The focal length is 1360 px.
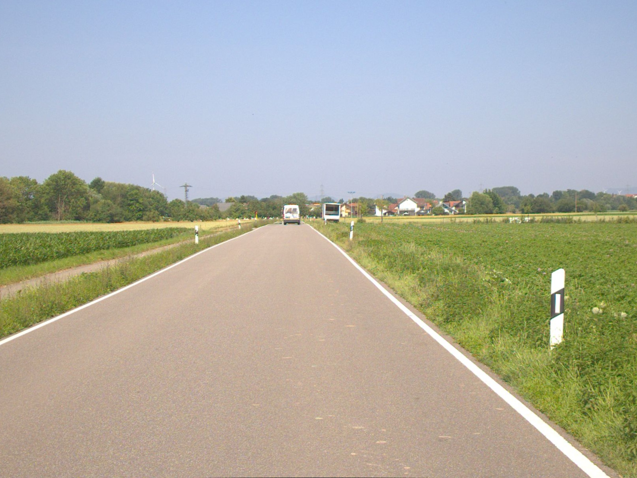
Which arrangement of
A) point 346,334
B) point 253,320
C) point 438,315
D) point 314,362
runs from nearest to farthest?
point 314,362
point 346,334
point 253,320
point 438,315

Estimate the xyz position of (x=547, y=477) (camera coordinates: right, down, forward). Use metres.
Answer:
(1.33, 1.38, 7.96)

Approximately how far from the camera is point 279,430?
9.40 metres

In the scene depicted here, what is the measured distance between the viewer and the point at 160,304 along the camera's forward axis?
23740 millimetres

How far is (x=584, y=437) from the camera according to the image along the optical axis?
9505mm

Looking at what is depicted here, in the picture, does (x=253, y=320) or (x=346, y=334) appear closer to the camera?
(x=346, y=334)

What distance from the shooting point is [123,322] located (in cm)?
1997

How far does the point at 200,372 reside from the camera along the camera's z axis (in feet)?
42.7

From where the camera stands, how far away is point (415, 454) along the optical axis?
870 centimetres

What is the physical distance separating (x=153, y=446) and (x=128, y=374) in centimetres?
437

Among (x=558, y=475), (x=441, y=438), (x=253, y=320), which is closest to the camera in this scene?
(x=558, y=475)

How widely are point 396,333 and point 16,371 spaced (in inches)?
215

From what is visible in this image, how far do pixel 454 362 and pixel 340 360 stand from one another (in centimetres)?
121

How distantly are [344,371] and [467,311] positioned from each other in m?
5.12

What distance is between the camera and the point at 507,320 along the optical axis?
1576 centimetres

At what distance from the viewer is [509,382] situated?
41.3 feet

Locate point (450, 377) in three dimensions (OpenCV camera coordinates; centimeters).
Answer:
(124, 129, 1287)

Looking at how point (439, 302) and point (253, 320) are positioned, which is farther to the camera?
point (439, 302)

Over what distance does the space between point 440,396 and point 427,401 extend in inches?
11.8

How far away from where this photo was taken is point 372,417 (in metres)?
10.2

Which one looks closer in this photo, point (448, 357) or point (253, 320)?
point (448, 357)

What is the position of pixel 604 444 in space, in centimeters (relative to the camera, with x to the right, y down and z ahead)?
(189, 134, 902)

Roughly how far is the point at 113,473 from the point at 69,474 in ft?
0.91
